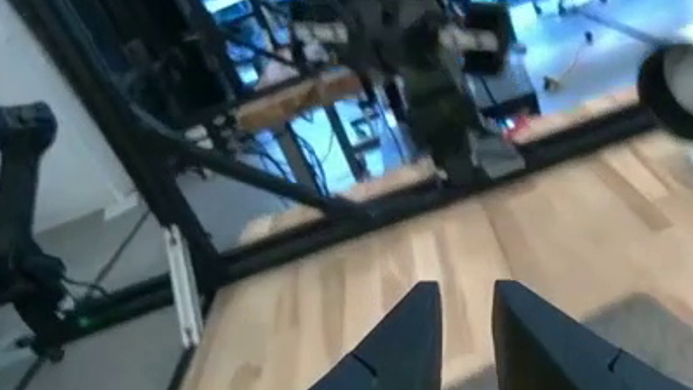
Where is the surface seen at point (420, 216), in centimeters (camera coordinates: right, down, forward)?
(10.0, 2.9, 74.9)

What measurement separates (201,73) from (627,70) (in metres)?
2.281

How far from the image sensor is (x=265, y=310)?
69.8cm

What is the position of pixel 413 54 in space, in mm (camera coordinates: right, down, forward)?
(56, -115, 466)

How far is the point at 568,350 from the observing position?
72 millimetres

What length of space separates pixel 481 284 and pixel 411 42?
0.253m

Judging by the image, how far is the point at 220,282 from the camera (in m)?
0.800

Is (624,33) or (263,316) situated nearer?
(263,316)

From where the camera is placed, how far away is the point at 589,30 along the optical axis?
3.839 m

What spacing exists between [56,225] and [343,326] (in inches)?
183.86

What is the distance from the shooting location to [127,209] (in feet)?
14.813

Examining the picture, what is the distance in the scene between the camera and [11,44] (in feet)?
12.734

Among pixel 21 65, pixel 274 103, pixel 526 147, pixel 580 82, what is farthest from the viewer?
pixel 21 65

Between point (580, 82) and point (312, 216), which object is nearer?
point (312, 216)

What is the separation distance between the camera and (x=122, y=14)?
368.2 cm

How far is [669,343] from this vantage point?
39.9cm

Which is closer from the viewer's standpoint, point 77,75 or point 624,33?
point 77,75

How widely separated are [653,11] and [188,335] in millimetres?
4064

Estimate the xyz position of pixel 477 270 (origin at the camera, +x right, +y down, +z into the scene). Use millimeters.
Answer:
(140, 80, 587)

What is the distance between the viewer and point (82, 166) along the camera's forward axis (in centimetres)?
448.9

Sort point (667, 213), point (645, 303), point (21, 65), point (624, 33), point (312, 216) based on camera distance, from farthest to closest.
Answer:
point (21, 65), point (624, 33), point (312, 216), point (667, 213), point (645, 303)

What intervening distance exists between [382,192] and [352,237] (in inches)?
3.63

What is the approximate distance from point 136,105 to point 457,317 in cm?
46.6
